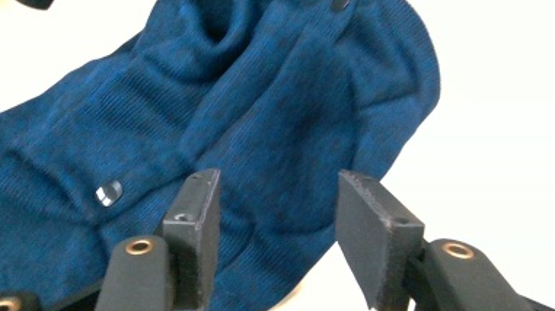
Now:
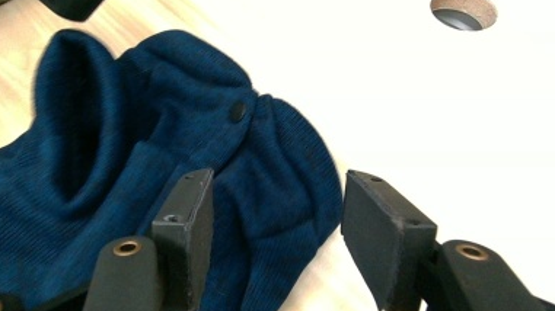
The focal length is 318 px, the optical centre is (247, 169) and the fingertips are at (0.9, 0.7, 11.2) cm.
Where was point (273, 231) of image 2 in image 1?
[384, 97]
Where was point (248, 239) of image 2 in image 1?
[359, 106]
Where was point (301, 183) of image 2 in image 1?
[405, 59]
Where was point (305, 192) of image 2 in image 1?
[408, 68]
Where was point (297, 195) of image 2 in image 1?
[401, 71]
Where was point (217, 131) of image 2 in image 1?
[321, 19]
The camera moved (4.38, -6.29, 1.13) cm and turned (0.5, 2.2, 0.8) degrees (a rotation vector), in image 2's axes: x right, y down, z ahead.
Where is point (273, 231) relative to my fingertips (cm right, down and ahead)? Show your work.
Same point in image 1: (384, 97)
Lens distortion: small
Corrected for the turn = (384, 97) rotated by (-0.5, -2.2, -0.8) degrees = (369, 99)
Disparity in y = 99 − 231 = -132 px
Pixels from centre = 99 − 169 = -70 px
Depth = (focal length × move down − pixels from centre × move ahead) / disparity = (318 × (-6.29) − (-70) × 1.13) / (-132) = (-2000.22 − (-79.1)) / (-132) = -1921.12 / (-132) = 14.6 cm
Right of the camera = (x − centre x) × depth / focal length = (273 − 247) × 14.6 / 318 = 1.2 cm
Down from the camera = (y − centre y) × depth / focal length = (231 − 169) × 14.6 / 318 = 2.8 cm
From the fingertips = (right, down, depth) − fingertips = (1.2, 2.8, 14.6) − (0.9, 0.7, 11.2) = (0.3, 2.1, 3.4) cm
Between the fingers? no
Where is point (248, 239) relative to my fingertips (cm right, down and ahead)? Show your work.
Same point in image 1: (359, 106)
Lens distortion: small
Corrected for the turn = (359, 106) rotated by (-0.5, -2.2, -0.8) degrees = (344, 108)
Disparity in y = 108 − 239 = -131 px
Pixels from centre = 108 − 169 = -61 px
Depth = (focal length × move down − pixels from centre × move ahead) / disparity = (318 × (-6.29) − (-61) × 1.13) / (-131) = (-2000.22 − (-68.93)) / (-131) = -1931.29 / (-131) = 14.7 cm
Right of the camera = (x − centre x) × depth / focal length = (248 − 247) × 14.7 / 318 = 0.0 cm
Down from the camera = (y − centre y) × depth / focal length = (239 − 169) × 14.7 / 318 = 3.2 cm
From the fingertips = (right, down, depth) − fingertips = (0.0, 3.2, 14.7) − (0.9, 0.7, 11.2) = (-0.9, 2.5, 3.5) cm
Between the fingers? no
